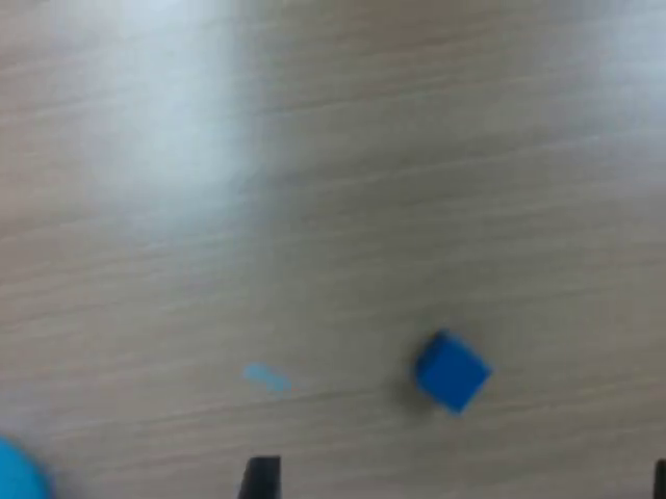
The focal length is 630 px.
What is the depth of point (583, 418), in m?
0.322
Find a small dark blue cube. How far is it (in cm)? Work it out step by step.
Location: (452, 373)
Edge pixels: (423, 351), (476, 392)
Size in pixels = sqrt((476 - 423)^2 + (392 - 351)^2) = 67 px
Actual size: about 3.3 cm
Distance from the camera = focal length * actual size / size in pixels = 630 * 3.3 / 67 = 31.0 cm
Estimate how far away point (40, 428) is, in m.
0.328
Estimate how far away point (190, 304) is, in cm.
32.3
